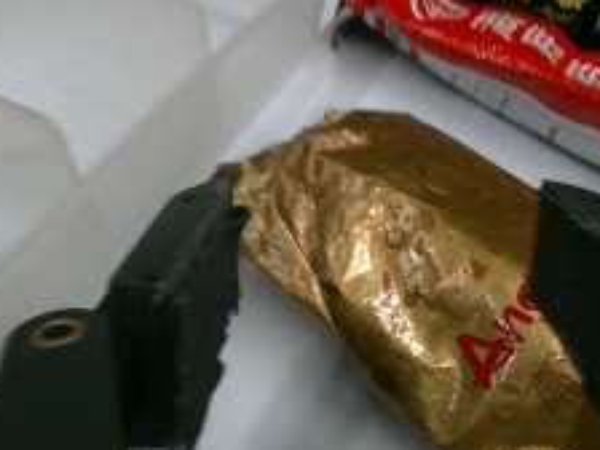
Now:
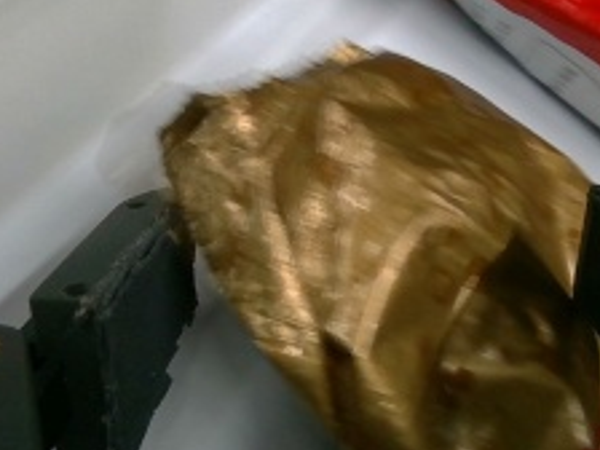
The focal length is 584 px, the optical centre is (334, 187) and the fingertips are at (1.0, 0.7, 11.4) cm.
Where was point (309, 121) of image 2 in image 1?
[296, 168]
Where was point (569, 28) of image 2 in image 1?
[494, 70]
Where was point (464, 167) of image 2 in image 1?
[401, 170]
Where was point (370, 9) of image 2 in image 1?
[359, 79]
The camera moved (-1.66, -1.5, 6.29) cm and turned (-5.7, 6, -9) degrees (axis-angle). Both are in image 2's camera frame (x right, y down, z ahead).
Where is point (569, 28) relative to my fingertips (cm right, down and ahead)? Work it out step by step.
In image 1: (494, 70)
Lens distortion: small
Corrected for the turn = (494, 70) rotated by (5.7, -6, 9) degrees = (454, 34)
Parallax in x = 454 - 569 = -115 px
Pixels from centre = 454 - 334 = 120 px
Depth = (focal length * move right - pixels from centre * move ahead) / parallax = (584 * (-1.66) - 120 * 6.29) / (-115) = (-969.44 - 754.8) / (-115) = -1724.24 / (-115) = 15.0 cm
Right of the camera = (x - centre x) * depth / focal length = (569 - 334) * 15.0 / 584 = 6.0 cm
Down from the camera = (y - centre y) * depth / focal length = (28 - 187) * 15.0 / 584 = -4.1 cm
Offset = (right, down, depth) - fingertips = (6.0, -4.1, 15.0) - (1.0, 0.7, 11.4) = (5.0, -4.8, 3.6) cm
Between the fingers? no
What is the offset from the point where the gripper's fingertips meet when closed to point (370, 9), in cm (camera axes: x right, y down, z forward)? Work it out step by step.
In image 1: (359, 79)
Lens distortion: small
Corrected for the turn = (359, 79) rotated by (5.7, -6, 9) degrees = (319, 18)
Parallax in x = 319 - 370 = -51 px
Pixels from centre = 319 - 334 = -15 px
Depth = (focal length * move right - pixels from centre * move ahead) / parallax = (584 * (-1.66) - (-15) * 6.29) / (-51) = (-969.44 - (-94.35)) / (-51) = -875.09 / (-51) = 17.2 cm
Right of the camera = (x - centre x) * depth / focal length = (370 - 334) * 17.2 / 584 = 1.1 cm
Down from the camera = (y - centre y) * depth / focal length = (9 - 187) * 17.2 / 584 = -5.2 cm
Offset = (right, down, depth) - fingertips = (1.1, -5.2, 17.2) - (1.0, 0.7, 11.4) = (0.1, -5.9, 5.8) cm
Between the fingers? no
